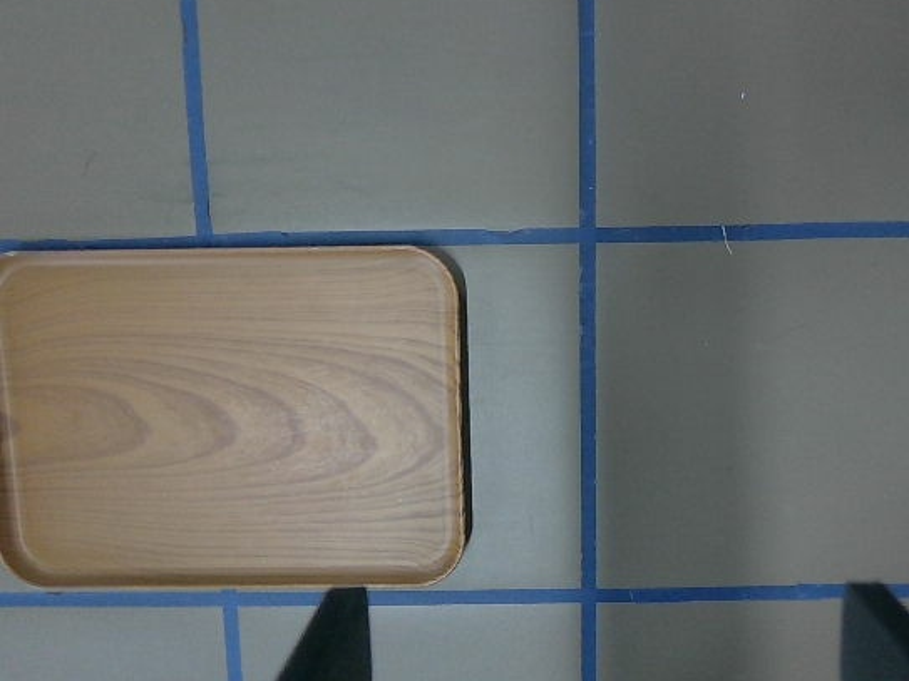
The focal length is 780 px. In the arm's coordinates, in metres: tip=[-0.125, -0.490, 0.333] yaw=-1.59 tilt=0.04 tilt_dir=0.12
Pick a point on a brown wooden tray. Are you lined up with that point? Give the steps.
Brown wooden tray: at (225, 419)
Spot straight below the gripper: (566, 374)
Error right in the image ≈ -0.223 m
Error up in the image ≈ -0.025 m
Image right, in the arm's axes = (cos(yaw), sin(yaw)) = (cos(-1.59), sin(-1.59)) = (-0.019, -1.000)
Image up, in the arm's axes = (-sin(yaw), cos(yaw)) = (1.000, -0.019)
Move = error right · image right + error up · image up = -0.223 · (-0.019, -1.000) + (-0.025) · (1.000, -0.019) = (-0.021, 0.223) m
Goal = tip + move = (-0.125, -0.490) + (-0.021, 0.223) = (-0.146, -0.267) m
Length of the move = √((-0.021)² + 0.223²) = 0.224 m
Lined up (within 0.02 m)? 0.224 ≥ 0.02, so no
